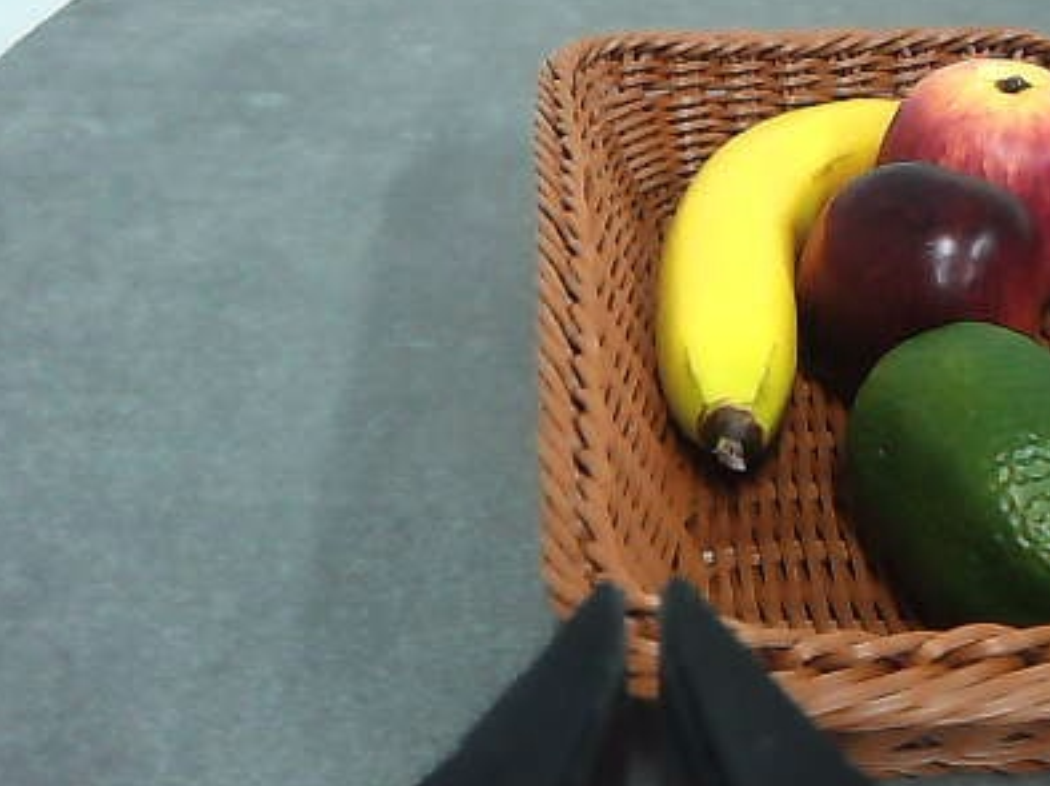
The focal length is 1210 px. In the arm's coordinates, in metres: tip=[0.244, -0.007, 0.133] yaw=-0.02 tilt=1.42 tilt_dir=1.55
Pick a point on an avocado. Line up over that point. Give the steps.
Avocado: at (1011, 475)
Spot straight below the gripper: below the image
Error right in the image: about 0.070 m
Error up in the image: about 0.097 m
Image right, in the arm's axes = (cos(yaw), sin(yaw)) = (cos(-0.02), sin(-0.02)) = (1.000, -0.020)
Image up, in the arm's axes = (-sin(yaw), cos(yaw)) = (0.020, 1.000)
Move = error right * image right + error up * image up = 0.070 * (1.000, -0.020) + 0.097 * (0.020, 1.000) = (0.072, 0.096) m
Goal = tip + move = (0.244, -0.007) + (0.072, 0.096) = (0.316, 0.089) m
Length of the move = sqrt(0.072^2 + 0.096^2) = 0.120 m
Lined up to begin with (within 0.02 m)? 0.120 >= 0.02, so no
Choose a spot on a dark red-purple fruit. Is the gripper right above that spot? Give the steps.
Dark red-purple fruit: at (926, 246)
Spot straight below the gripper: below the image
Error right in the image: about 0.068 m
Error up in the image: about 0.176 m
Image right, in the arm's axes = (cos(yaw), sin(yaw)) = (cos(-0.02), sin(-0.02)) = (1.000, -0.020)
Image up, in the arm's axes = (-sin(yaw), cos(yaw)) = (0.020, 1.000)
Move = error right * image right + error up * image up = 0.068 * (1.000, -0.020) + 0.176 * (0.020, 1.000) = (0.072, 0.175) m
Goal = tip + move = (0.244, -0.007) + (0.072, 0.175) = (0.316, 0.168) m
Length of the move = sqrt(0.072^2 + 0.175^2) = 0.189 m
Lined up (within 0.02 m)? 0.189 >= 0.02, so no
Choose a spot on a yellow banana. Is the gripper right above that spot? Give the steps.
Yellow banana: at (736, 270)
Spot straight below the gripper: below the image
Error right in the image: about 0.023 m
Error up in the image: about 0.191 m
Image right, in the arm's axes = (cos(yaw), sin(yaw)) = (cos(-0.02), sin(-0.02)) = (1.000, -0.020)
Image up, in the arm's axes = (-sin(yaw), cos(yaw)) = (0.020, 1.000)
Move = error right * image right + error up * image up = 0.023 * (1.000, -0.020) + 0.191 * (0.020, 1.000) = (0.027, 0.191) m
Goal = tip + move = (0.244, -0.007) + (0.027, 0.191) = (0.271, 0.184) m
Length of the move = sqrt(0.027^2 + 0.191^2) = 0.193 m
Lined up (within 0.02 m)? 0.193 >= 0.02, so no
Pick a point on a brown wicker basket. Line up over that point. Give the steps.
Brown wicker basket: at (600, 483)
Spot straight below the gripper: below the image
Error right in the image: about -0.009 m
Error up in the image: about 0.087 m
Image right, in the arm's axes = (cos(yaw), sin(yaw)) = (cos(-0.02), sin(-0.02)) = (1.000, -0.020)
Image up, in the arm's axes = (-sin(yaw), cos(yaw)) = (0.020, 1.000)
Move = error right * image right + error up * image up = -0.009 * (1.000, -0.020) + 0.087 * (0.020, 1.000) = (-0.007, 0.087) m
Goal = tip + move = (0.244, -0.007) + (-0.007, 0.087) = (0.237, 0.080) m
Length of the move = sqrt((-0.007)^2 + 0.087^2) = 0.087 m
Lined up to begin with (within 0.02 m)? 0.087 >= 0.02, so no
